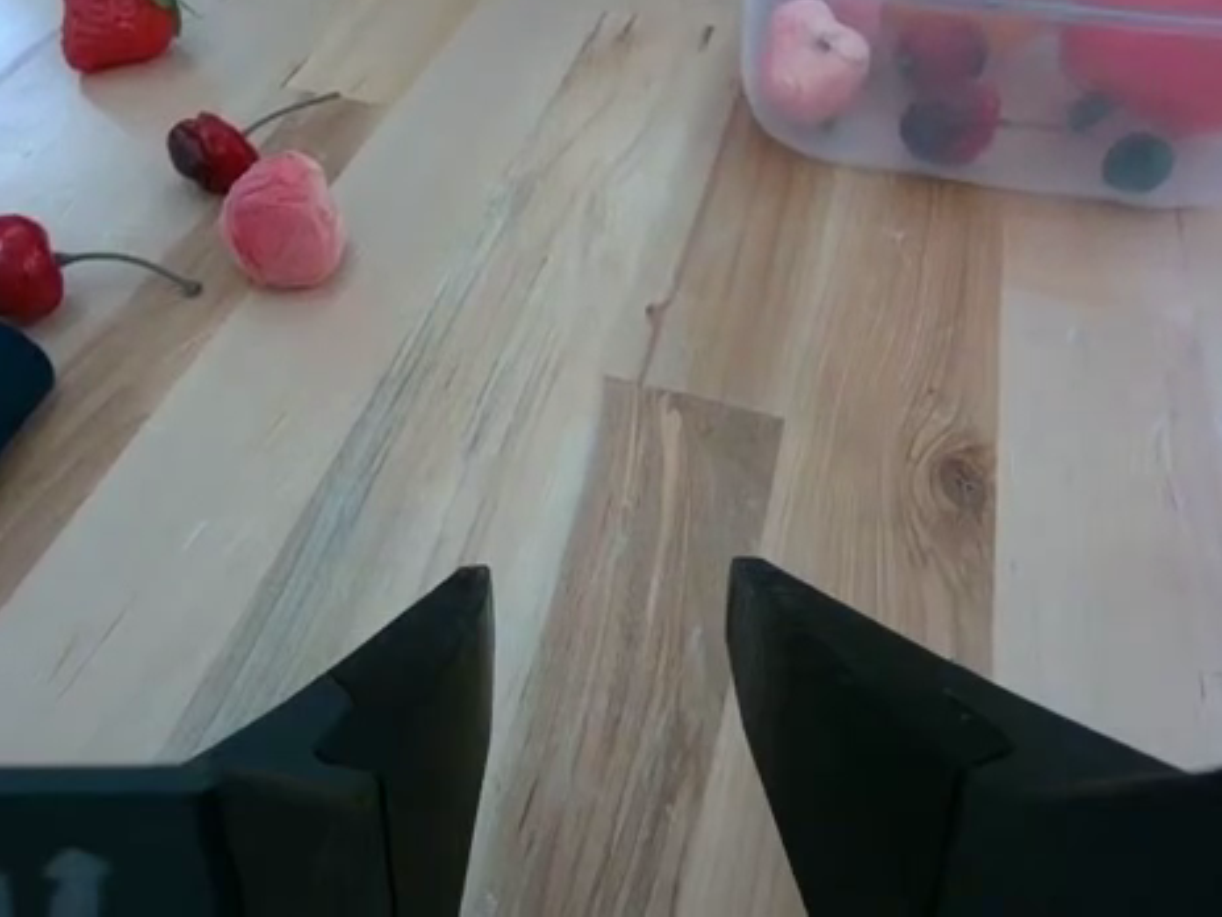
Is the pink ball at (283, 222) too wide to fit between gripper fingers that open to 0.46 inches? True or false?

True.

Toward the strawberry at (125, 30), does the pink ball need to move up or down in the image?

Up.

